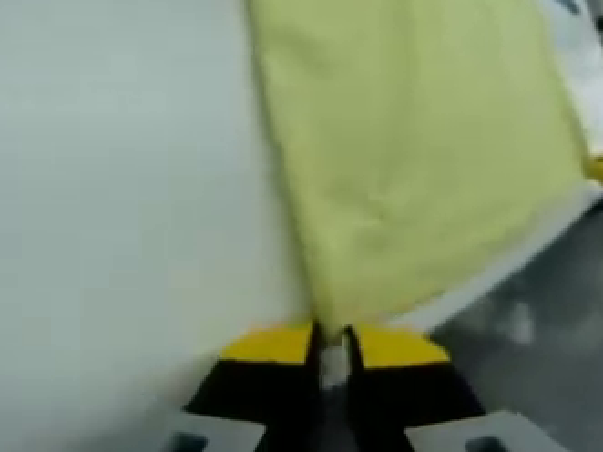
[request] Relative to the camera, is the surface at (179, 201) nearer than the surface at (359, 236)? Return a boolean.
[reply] True
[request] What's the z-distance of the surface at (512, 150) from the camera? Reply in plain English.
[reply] It's roughly 0.224 m from the lens.
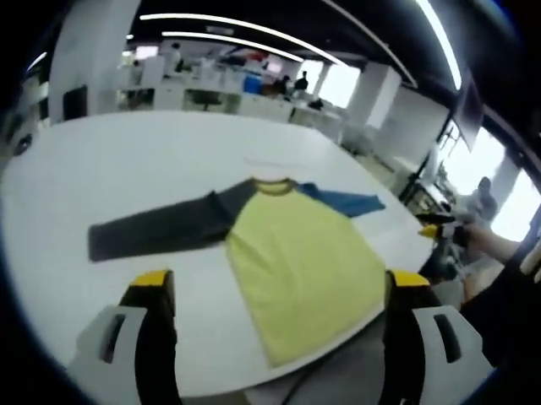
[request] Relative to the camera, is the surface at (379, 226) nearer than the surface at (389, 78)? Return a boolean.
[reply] True
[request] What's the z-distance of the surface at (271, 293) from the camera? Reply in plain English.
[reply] It's roughly 0.275 m from the lens.
